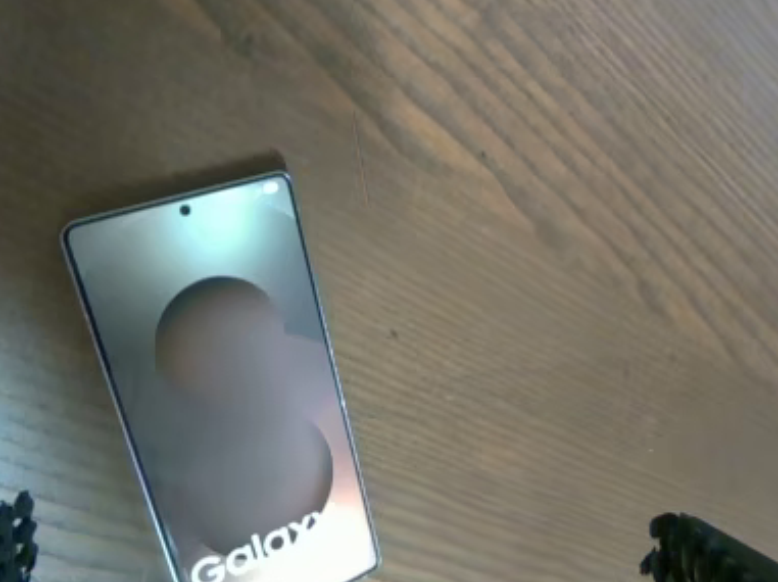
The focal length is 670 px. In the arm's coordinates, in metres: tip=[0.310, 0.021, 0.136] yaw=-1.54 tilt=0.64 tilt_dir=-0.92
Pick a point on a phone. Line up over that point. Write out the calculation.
Phone: at (190, 264)
Going straight down, the gripper lands at: (128, 380)
Offset right in the image ≈ 0.019 m
Offset up in the image ≈ 0.037 m
Image right, in the arm's axes = (cos(yaw), sin(yaw)) = (cos(-1.54), sin(-1.54)) = (0.031, -1.000)
Image up, in the arm's axes = (-sin(yaw), cos(yaw)) = (1.000, 0.031)
Move = offset right * image right + offset up * image up = 0.019 * (0.031, -1.000) + 0.037 * (1.000, 0.031) = (0.038, -0.018) m
New position = tip + move = (0.310, 0.021) + (0.038, -0.018) = (0.348, 0.003) m
Length of the move = sqrt(0.038^2 + (-0.018)^2) = 0.042 m
Already lined up (within 0.02 m)? 0.042 >= 0.02, so no
